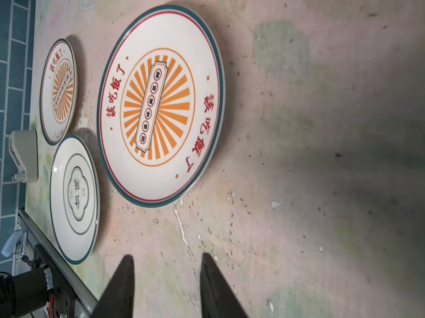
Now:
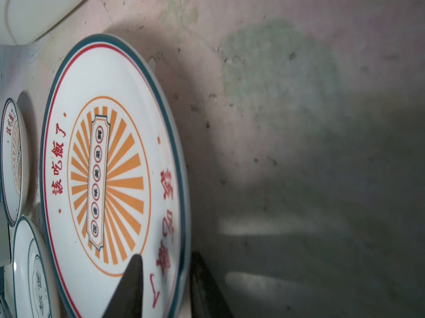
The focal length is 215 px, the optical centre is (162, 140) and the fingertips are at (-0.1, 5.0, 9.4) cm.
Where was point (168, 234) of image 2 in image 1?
[205, 131]
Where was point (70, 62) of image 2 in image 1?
[142, 20]
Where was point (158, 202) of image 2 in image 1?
[200, 115]
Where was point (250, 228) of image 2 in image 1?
[251, 128]
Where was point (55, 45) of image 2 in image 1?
[118, 1]
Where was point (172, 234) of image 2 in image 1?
[208, 129]
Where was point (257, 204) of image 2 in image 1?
[258, 116]
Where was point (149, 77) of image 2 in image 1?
[211, 38]
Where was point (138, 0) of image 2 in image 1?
out of view
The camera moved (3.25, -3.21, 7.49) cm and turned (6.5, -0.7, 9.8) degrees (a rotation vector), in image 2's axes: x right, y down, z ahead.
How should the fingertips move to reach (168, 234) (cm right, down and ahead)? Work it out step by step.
Same point in image 1: (205, 131)
Lens distortion: small, but non-square pixels can throw off triangulation
Depth ≈ 9.3 cm
Right of the camera ≈ 0.3 cm
Down from the camera ≈ 3.8 cm
From the fingertips = (right, down, depth) − fingertips = (0.3, 3.8, 9.3) − (-0.1, 5.0, 9.4) = (0.4, -1.2, -0.1) cm
Between the fingers? maybe
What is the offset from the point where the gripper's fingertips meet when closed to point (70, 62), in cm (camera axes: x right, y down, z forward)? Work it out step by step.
Same point in image 1: (142, 20)
Lens distortion: small
Without the rotation = (142, 20) rotated by (-6.5, 0.7, -9.8) degrees = (129, 55)
Disparity in x = 129 − 70 = 59 px
Pixels from centre = 129 − 162 = -33 px
Depth = (focal length × move right − pixels from centre × move ahead) ÷ disparity = (215 × 3.25 − (-33) × 7.49) ÷ 59 = (698.75 − (-247.17)) ÷ 59 = 945.92 ÷ 59 = 16.0 cm
Right of the camera ≈ -6.9 cm
Down from the camera ≈ -5.5 cm
From the fingertips = (right, down, depth) − fingertips = (-6.9, -5.5, 16.0) − (-0.1, 5.0, 9.4) = (-6.8, -10.5, 6.6) cm
Between the fingers? no
